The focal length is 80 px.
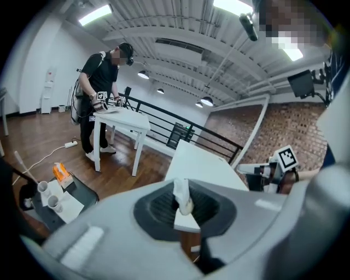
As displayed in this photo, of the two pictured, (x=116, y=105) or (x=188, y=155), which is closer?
(x=188, y=155)

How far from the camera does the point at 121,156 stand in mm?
1238

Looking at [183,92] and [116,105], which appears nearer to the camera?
[116,105]

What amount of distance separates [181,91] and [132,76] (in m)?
3.321

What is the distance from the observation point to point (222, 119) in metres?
3.766

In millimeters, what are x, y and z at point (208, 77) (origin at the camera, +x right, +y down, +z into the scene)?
(1260, -2484, 2783)

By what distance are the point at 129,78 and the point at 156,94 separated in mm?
2292

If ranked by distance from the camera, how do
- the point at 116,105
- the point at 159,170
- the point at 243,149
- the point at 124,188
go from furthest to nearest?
the point at 243,149 → the point at 159,170 → the point at 116,105 → the point at 124,188

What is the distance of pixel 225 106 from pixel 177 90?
3469mm

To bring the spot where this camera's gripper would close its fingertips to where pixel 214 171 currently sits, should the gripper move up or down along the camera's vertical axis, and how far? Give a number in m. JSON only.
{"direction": "down", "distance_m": 0.176}

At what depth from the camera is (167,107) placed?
570.6 cm

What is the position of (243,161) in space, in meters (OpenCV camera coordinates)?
(1.638, 0.568, 1.684)

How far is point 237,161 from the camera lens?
1733 millimetres

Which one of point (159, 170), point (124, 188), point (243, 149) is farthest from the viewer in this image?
point (243, 149)

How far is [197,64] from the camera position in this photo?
75.13 inches

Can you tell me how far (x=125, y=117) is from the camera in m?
0.776

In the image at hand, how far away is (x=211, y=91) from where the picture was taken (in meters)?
3.891

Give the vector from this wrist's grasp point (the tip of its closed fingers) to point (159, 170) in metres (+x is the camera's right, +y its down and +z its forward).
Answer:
(-0.329, 0.523, 1.263)

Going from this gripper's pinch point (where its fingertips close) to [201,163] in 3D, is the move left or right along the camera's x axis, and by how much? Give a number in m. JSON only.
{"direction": "right", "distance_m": 0.160}

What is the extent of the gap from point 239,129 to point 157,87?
5.740 m

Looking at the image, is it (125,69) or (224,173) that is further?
(125,69)

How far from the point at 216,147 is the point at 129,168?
3.212 meters

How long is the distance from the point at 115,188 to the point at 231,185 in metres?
1.145

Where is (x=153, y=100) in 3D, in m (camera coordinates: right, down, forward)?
(-1.774, -2.783, 5.579)

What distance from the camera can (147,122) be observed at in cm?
96.5

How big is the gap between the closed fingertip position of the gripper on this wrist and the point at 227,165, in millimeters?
819

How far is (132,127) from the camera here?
0.730m
